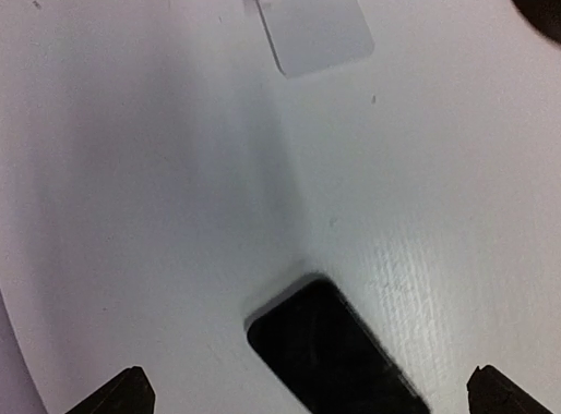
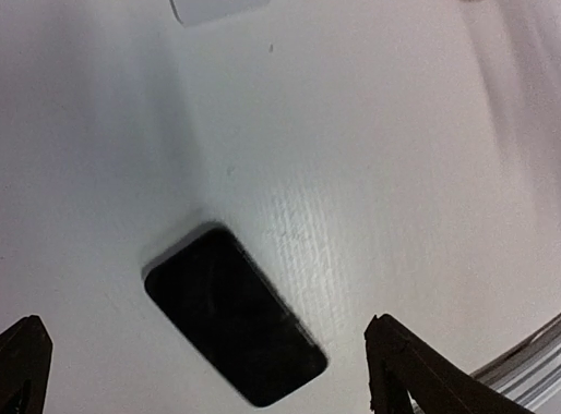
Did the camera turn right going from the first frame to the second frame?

yes

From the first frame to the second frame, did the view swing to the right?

yes

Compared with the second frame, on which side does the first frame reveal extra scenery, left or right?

left

